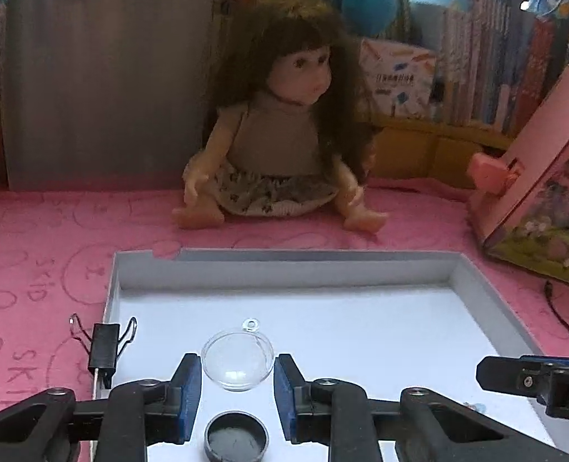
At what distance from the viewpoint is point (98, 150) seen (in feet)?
1.380

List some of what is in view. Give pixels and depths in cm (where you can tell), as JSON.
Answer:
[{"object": "doll", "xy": [281, 131], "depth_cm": 40.7}, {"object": "pink triangular box", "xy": [559, 181], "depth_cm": 38.7}, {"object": "white shallow tray", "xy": [454, 270], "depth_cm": 36.8}, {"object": "black binder clip", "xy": [105, 345], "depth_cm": 20.3}, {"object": "black round cap", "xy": [237, 440], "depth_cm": 19.7}, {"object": "clear plastic half-dome", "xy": [237, 367]}]

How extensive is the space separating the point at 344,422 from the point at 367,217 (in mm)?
354

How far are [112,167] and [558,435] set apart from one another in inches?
19.48

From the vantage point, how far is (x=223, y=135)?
0.408 meters

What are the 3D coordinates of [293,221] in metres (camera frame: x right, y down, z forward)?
(0.009, -0.010, 0.425)

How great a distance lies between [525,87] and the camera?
596 mm

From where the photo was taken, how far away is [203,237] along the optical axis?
37.7cm

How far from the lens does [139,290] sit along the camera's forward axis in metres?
0.291

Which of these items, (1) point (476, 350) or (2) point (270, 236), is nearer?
(1) point (476, 350)

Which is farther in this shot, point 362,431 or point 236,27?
point 236,27

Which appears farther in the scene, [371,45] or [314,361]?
[371,45]

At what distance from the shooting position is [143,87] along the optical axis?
1.368ft

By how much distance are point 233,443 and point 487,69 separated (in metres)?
0.619

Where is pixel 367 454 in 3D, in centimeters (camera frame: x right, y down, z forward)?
(1.6, 4.1, 6.8)

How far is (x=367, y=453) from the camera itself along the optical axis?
0.068 metres

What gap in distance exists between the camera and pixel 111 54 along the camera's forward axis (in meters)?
0.392

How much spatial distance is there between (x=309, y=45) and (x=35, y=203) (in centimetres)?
31.7
